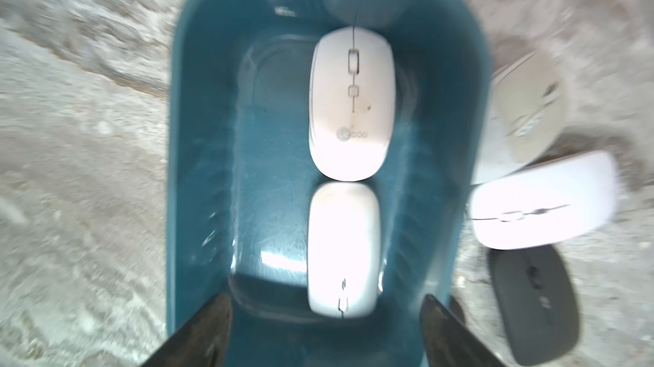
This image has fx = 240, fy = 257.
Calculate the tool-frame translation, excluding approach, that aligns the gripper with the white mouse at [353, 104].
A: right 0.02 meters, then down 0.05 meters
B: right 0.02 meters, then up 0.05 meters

B

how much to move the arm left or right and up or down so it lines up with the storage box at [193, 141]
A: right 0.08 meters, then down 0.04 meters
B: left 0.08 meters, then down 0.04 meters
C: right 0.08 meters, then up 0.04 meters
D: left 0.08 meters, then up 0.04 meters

D

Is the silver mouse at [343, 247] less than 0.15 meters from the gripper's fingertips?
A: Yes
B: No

A

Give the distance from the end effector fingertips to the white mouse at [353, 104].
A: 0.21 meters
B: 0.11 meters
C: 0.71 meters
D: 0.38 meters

B

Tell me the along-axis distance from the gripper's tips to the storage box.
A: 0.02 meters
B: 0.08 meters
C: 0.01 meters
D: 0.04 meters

B

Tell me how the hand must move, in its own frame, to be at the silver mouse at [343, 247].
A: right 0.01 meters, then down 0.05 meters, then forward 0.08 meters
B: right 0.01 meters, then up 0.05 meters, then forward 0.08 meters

A

